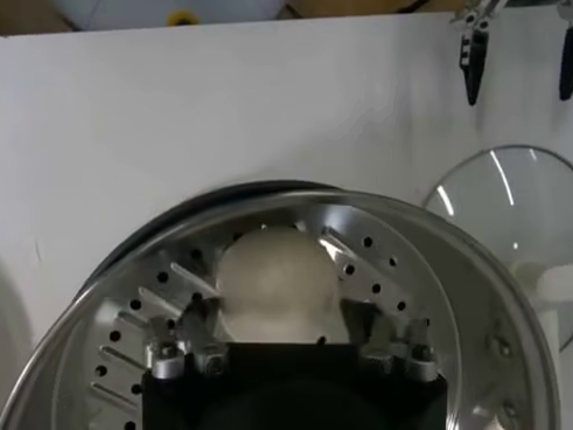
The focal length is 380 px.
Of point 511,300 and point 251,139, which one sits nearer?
point 511,300

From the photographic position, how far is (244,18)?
77.9cm

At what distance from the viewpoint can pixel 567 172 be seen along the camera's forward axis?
0.49m

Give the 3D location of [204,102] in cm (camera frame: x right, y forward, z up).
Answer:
(-7.9, 36.3, 10.8)

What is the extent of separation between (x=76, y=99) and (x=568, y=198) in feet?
1.86

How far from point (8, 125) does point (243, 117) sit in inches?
8.25

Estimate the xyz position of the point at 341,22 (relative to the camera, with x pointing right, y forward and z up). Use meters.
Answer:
(0.055, 0.392, 0.195)

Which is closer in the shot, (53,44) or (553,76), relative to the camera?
(53,44)

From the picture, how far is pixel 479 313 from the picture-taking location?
250mm

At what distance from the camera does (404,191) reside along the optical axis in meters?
0.43

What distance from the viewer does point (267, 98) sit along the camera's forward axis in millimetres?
379

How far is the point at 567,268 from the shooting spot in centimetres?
41.2

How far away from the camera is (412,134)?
16.77 inches

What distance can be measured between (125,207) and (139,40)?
154mm

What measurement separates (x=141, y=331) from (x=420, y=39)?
0.40 meters

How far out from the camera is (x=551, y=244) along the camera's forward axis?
0.49 meters

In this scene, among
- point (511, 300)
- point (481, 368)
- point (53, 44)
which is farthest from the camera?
point (53, 44)
